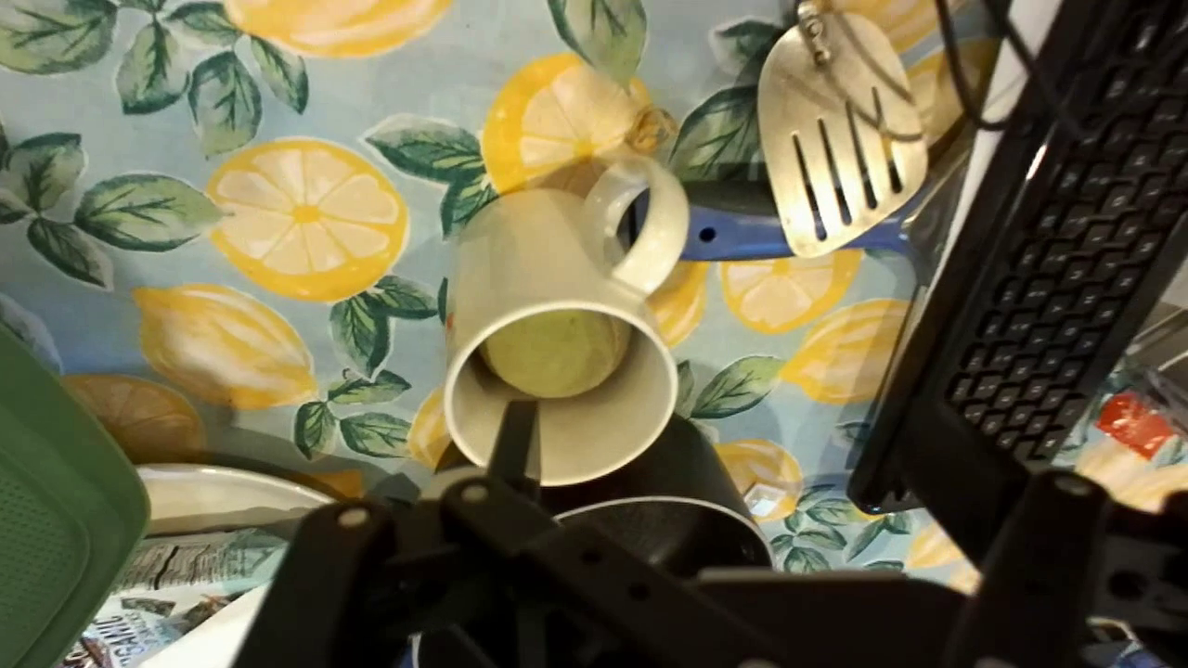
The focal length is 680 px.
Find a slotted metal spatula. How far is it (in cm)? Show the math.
Pixel: (839, 117)
Edge pixels: (762, 143), (911, 98)
Apparent span = √((911 − 762)² + (143 − 98)²) = 156 px
Physical span ≈ 6.7 cm
Depth = focal length × physical span / apparent span = 680 × 6.7 / 156 = 29.2 cm
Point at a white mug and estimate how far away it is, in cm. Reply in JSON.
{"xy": [542, 261], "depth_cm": 23.8}
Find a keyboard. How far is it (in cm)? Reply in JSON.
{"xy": [1070, 247], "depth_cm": 32.3}
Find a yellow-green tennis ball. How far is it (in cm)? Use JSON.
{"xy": [554, 353], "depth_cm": 28.7}
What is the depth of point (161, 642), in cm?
35.2
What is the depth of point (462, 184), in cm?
28.8
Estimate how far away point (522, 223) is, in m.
0.267
